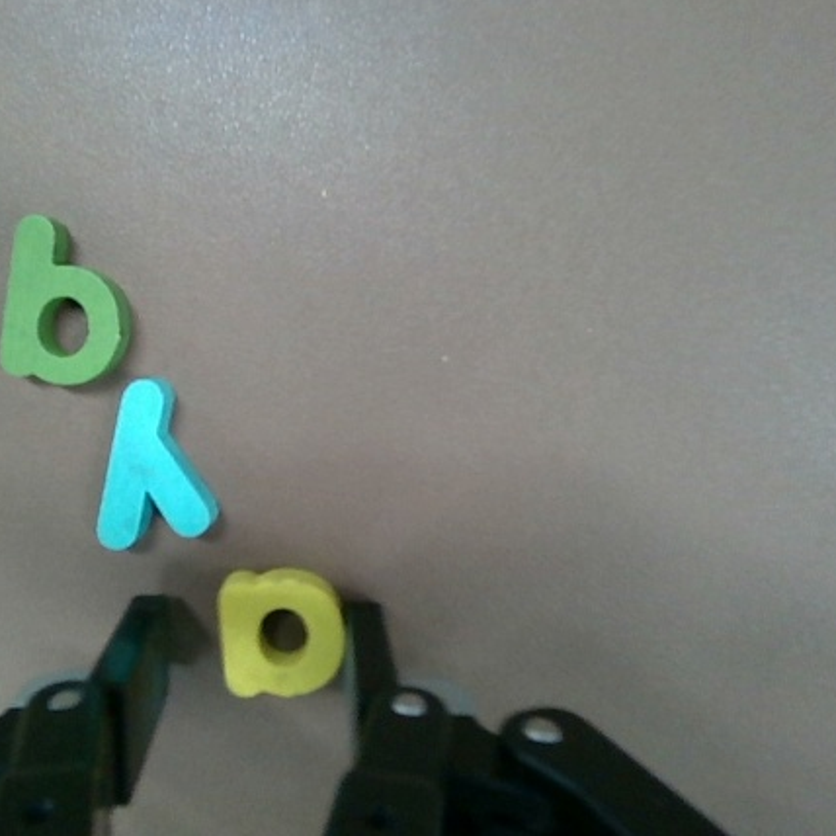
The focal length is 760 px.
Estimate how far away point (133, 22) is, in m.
0.153
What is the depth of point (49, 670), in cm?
16.3
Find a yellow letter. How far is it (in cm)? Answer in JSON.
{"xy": [256, 668], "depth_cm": 15.2}
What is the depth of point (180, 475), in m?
0.150
